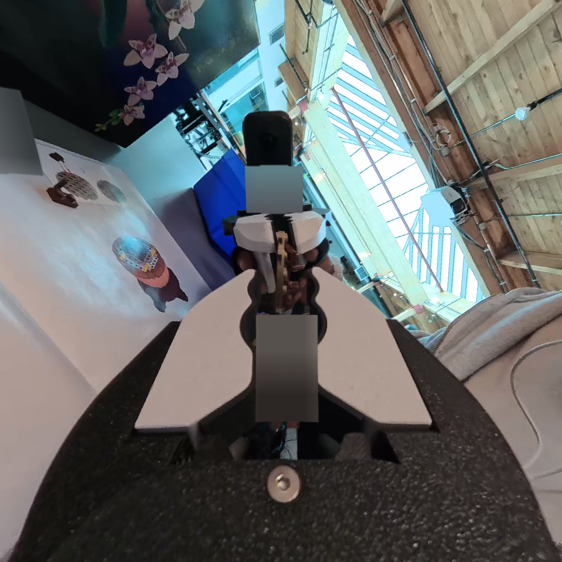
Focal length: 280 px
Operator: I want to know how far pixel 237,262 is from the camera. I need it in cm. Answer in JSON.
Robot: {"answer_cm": 21.6}
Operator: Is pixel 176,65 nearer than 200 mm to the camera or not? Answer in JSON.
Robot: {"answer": false}
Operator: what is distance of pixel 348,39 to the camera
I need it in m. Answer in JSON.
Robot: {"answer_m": 4.734}
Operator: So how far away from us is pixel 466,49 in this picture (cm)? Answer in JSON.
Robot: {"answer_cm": 315.4}
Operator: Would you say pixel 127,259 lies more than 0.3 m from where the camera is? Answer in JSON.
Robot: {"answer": false}
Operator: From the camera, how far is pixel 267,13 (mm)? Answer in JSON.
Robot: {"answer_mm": 4763}
